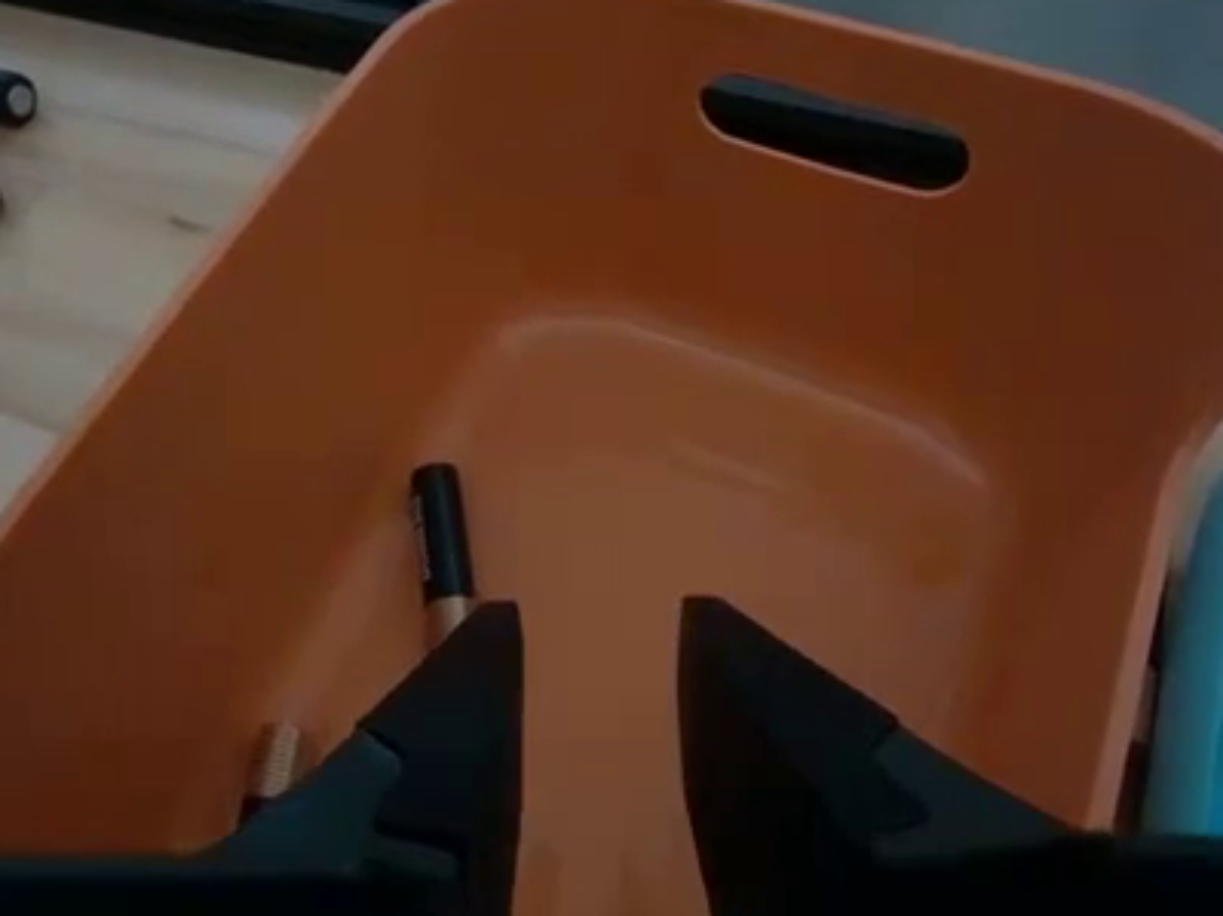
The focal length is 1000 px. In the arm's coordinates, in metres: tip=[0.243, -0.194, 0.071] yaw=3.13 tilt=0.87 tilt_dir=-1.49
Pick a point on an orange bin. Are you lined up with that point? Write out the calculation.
Orange bin: at (801, 390)
Where the gripper would land if lowered straight down: (584, 780)
Error right in the image ≈ 0.049 m
Error up in the image ≈ 0.080 m
Image right, in the arm's axes = (cos(yaw), sin(yaw)) = (cos(3.13), sin(3.13)) = (-1.000, 0.012)
Image up, in the arm's axes = (-sin(yaw), cos(yaw)) = (-0.012, -1.000)
Move = error right * image right + error up * image up = 0.049 * (-1.000, 0.012) + 0.080 * (-0.012, -1.000) = (-0.050, -0.079) m
Target = tip + move = (0.243, -0.194) + (-0.050, -0.079) = (0.193, -0.273) m
Length of the move = sqrt((-0.050)^2 + (-0.079)^2) = 0.093 m
Lined up (within 0.02 m)? 0.093 >= 0.02, so no
